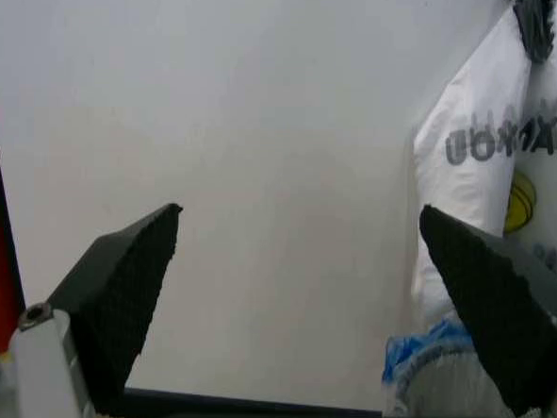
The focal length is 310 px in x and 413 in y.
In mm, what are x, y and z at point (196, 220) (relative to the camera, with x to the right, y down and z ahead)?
(-131, 14, 486)

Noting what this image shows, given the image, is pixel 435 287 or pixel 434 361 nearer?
pixel 434 361

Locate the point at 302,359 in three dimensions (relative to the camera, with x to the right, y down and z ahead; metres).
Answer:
(0.041, 0.193, 0.523)

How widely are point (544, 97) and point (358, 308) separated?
1.078ft

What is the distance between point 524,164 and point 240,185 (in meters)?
0.397

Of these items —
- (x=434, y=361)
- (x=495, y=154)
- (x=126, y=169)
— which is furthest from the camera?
(x=126, y=169)

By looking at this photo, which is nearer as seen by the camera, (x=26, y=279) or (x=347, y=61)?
(x=347, y=61)

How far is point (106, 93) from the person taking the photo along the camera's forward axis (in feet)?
1.495

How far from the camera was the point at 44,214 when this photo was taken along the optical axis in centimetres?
49.8

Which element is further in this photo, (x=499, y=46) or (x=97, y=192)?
(x=97, y=192)

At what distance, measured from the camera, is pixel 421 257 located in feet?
1.384

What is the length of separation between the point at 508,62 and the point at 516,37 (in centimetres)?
2.3

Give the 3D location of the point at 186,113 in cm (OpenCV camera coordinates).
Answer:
(-13.8, -10.7, 45.5)

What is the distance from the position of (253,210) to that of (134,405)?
356 mm

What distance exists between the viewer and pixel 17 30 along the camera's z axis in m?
0.445

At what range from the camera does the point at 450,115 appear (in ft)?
1.365

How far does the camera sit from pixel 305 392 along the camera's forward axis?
0.534 meters

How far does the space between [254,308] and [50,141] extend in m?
0.383

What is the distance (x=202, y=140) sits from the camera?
46.2 centimetres

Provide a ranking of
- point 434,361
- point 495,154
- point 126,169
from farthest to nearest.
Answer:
point 126,169
point 495,154
point 434,361

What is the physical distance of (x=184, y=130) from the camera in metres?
0.460

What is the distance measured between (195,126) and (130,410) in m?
0.409

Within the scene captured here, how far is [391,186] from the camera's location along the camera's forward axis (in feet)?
1.512
